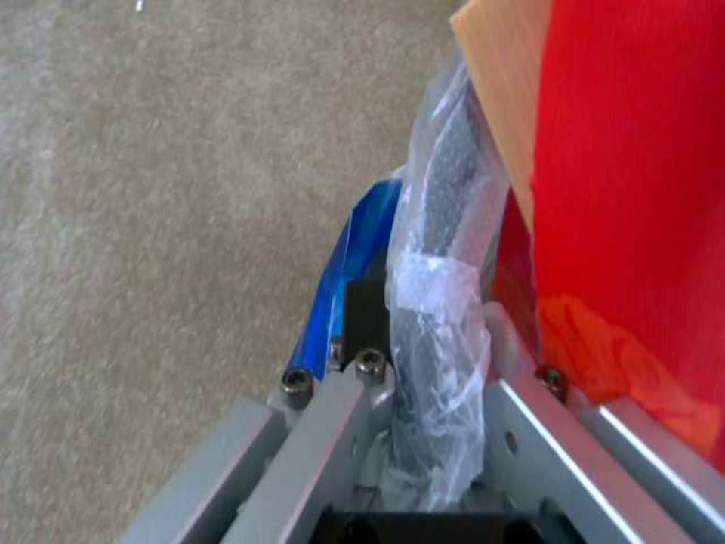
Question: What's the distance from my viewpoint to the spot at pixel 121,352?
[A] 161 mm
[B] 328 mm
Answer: B

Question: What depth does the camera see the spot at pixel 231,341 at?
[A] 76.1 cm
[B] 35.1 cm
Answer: B

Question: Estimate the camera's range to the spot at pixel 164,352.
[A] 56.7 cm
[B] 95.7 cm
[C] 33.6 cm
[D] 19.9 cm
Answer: C

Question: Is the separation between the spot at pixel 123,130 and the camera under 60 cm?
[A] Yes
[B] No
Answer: A

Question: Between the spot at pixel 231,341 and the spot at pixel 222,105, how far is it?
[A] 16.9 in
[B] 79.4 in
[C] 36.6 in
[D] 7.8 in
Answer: D

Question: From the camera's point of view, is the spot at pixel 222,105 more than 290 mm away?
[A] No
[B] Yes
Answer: B

